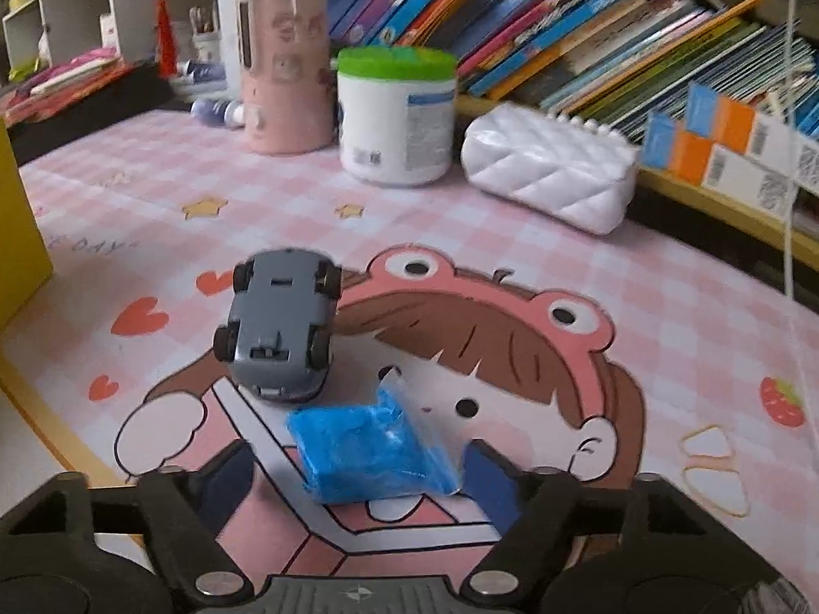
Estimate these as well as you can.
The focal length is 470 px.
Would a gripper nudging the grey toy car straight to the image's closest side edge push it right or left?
left

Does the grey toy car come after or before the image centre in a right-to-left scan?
after

